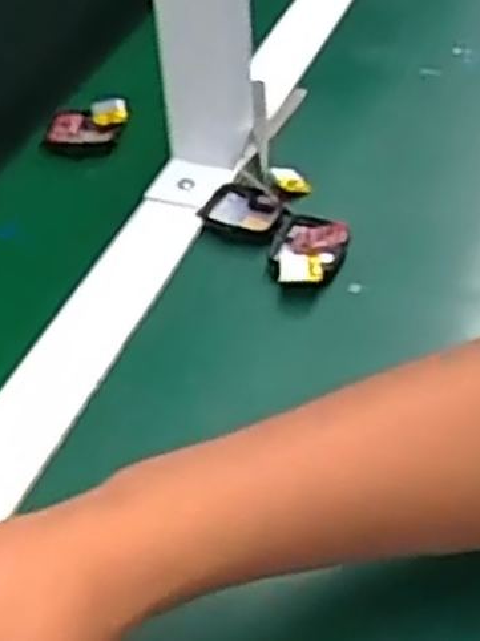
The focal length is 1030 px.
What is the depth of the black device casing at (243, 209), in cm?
59.6
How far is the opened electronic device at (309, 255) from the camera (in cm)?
56.8
